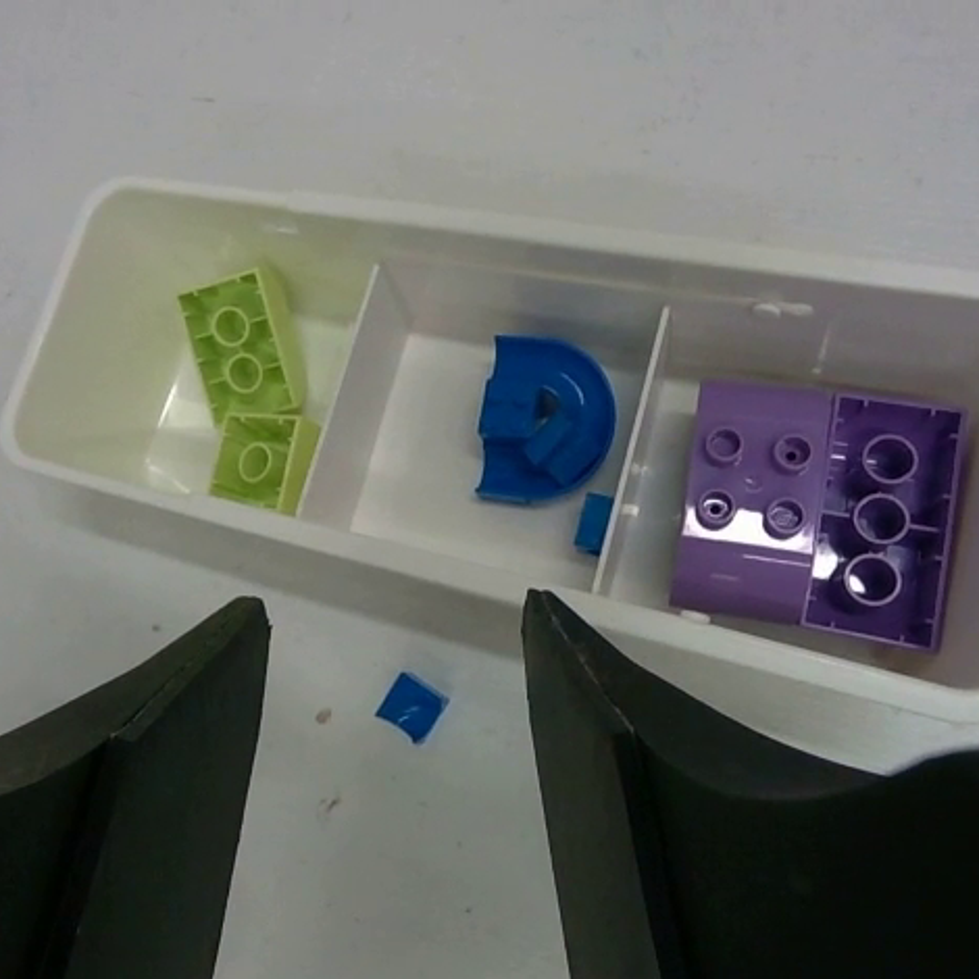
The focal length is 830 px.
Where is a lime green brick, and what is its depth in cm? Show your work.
Pixel: (240, 321)
Edge pixels: (196, 363), (296, 334)
Apparent span = √((296 − 196)² + (363 − 334)²) = 104 px
Physical span ≈ 3.5 cm
Depth = focal length × physical span ÷ apparent span = 830 × 3.5 ÷ 104 = 27.9 cm
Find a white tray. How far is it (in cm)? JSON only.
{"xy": [403, 290], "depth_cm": 26.2}
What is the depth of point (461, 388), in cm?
27.3
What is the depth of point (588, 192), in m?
0.281
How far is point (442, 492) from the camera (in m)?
0.267
